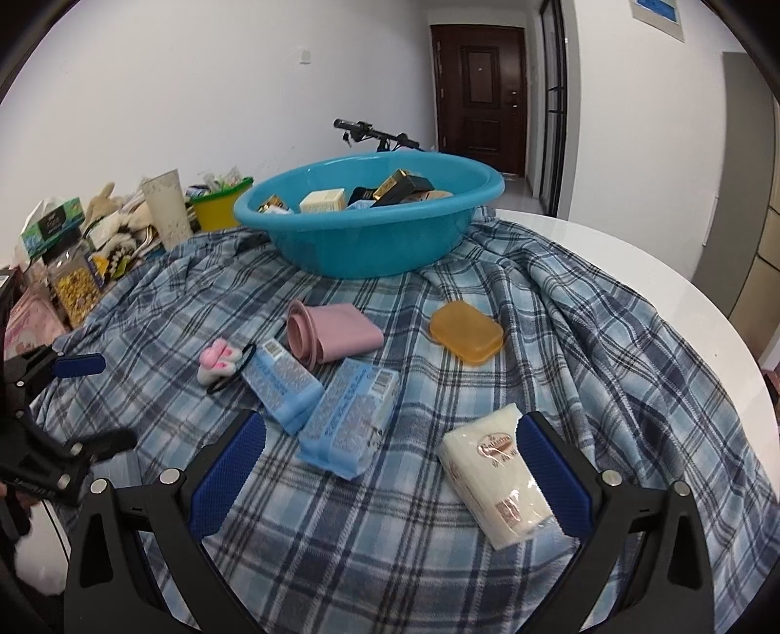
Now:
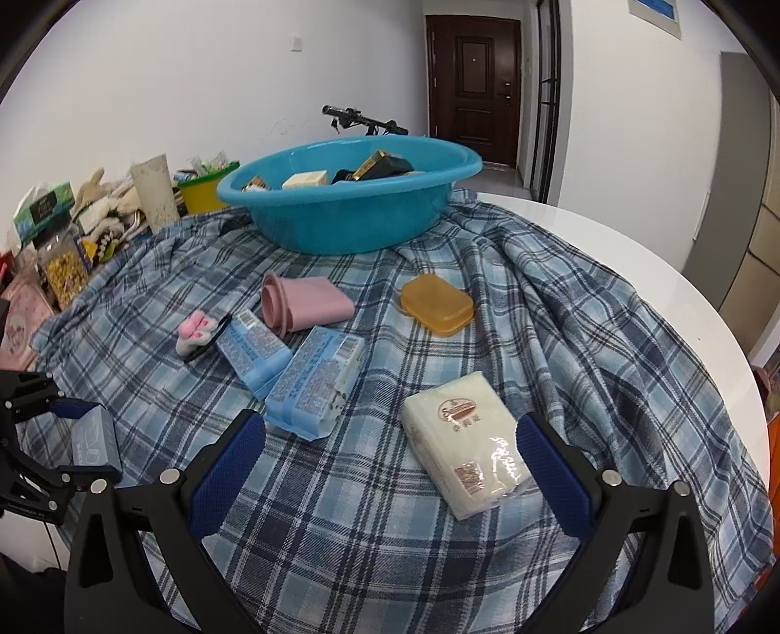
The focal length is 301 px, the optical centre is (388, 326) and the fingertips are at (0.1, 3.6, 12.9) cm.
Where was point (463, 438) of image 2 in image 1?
[502, 473]
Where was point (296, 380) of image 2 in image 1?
[331, 417]
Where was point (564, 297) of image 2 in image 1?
[590, 322]
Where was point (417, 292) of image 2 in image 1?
[447, 320]
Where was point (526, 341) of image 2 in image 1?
[556, 370]
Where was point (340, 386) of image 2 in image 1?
[376, 423]
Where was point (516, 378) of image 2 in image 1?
[548, 408]
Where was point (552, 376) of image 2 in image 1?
[583, 406]
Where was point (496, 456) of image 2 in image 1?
[531, 487]
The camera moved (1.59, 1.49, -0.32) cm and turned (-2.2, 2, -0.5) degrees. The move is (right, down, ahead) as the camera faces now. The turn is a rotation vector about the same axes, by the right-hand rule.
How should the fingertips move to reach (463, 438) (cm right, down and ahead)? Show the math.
In image 1: (502, 473)
Lens distortion: too large to triangulate
Depth by eye ≈ 14.6 cm
Right of the camera ≈ 4.0 cm
Down from the camera ≈ 5.9 cm
From the fingertips = (right, down, depth) − fingertips = (4.0, 5.9, 14.6) − (0.1, 3.6, 12.9) = (3.9, 2.3, 1.7) cm
Between the fingers? no
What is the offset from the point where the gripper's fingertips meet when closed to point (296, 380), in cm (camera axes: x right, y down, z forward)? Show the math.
In image 1: (331, 417)
Lens distortion: small
With the camera's turn undone = (331, 417) rotated by (2.2, -2, 0.5) degrees = (320, 405)
Shift in y = 405 − 380 = 25 px
Pixels from centre = 405 − 326 = 79 px
Depth = (focal length × move down − pixels from centre × move ahead) / shift = (301 × 1.49 − 79 × (-0.32)) / 25 = (448.49 − (-25.28)) / 25 = 473.77 / 25 = 19.0 cm
Right of the camera ≈ -6.0 cm
Down from the camera ≈ 3.5 cm
From the fingertips = (right, down, depth) − fingertips = (-6.0, 3.5, 19.0) − (0.1, 3.6, 12.9) = (-6.1, -0.1, 6.1) cm
Between the fingers? no
